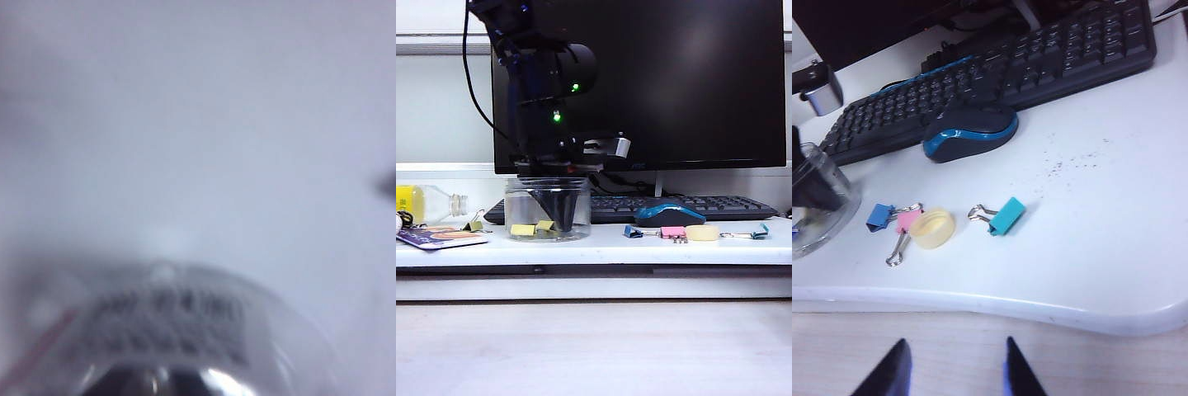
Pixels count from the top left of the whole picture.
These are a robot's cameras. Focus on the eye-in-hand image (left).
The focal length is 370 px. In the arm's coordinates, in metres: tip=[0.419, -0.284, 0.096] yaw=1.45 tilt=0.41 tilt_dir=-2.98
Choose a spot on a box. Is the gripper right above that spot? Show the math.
Box: at (173, 329)
Spot straight below the gripper: (161, 347)
Gap right in the picture ≈ 0.003 m
Gap up in the picture ≈ 0.003 m
Picture right, in the arm's axes = (cos(yaw), sin(yaw)) = (cos(1.45), sin(1.45)) = (0.121, 0.993)
Picture up, in the arm's axes = (-sin(yaw), cos(yaw)) = (-0.993, 0.121)
Move = gap right × picture right + gap up × picture up = 0.003 × (0.121, 0.993) + 0.003 × (-0.993, 0.121) = (-0.003, 0.003) m
Target = tip + move = (0.419, -0.284) + (-0.003, 0.003) = (0.416, -0.281) m
Distance to move = √((-0.003)² + 0.003²) = 0.004 m
Lined up (within 0.02 m)? 0.004 < 0.02, so yes
